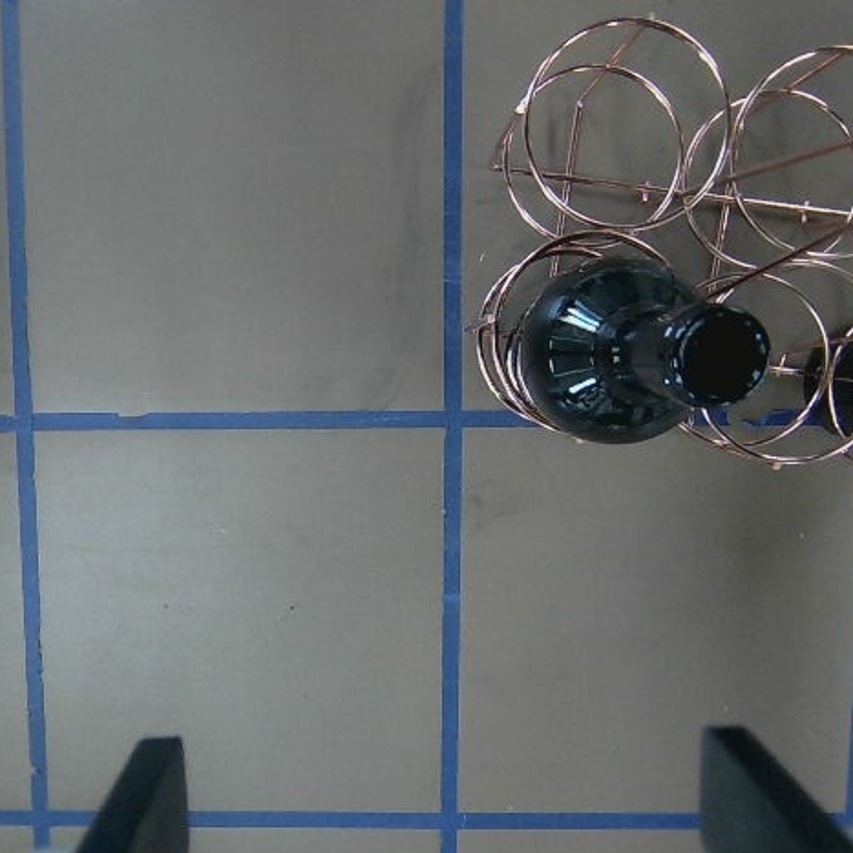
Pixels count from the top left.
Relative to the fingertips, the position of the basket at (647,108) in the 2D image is higher.
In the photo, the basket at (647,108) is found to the right of the gripper.
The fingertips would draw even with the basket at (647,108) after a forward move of 13.0 inches.
